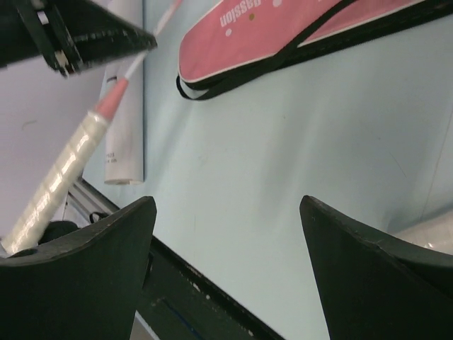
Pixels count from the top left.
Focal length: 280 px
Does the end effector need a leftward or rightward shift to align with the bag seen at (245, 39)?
right
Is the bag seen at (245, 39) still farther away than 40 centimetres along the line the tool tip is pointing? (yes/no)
no
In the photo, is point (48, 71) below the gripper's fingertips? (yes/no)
no
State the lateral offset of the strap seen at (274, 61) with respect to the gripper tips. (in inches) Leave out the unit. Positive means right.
+2.1
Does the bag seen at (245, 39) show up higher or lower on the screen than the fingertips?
higher
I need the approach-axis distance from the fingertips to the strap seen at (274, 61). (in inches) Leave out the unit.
8.8
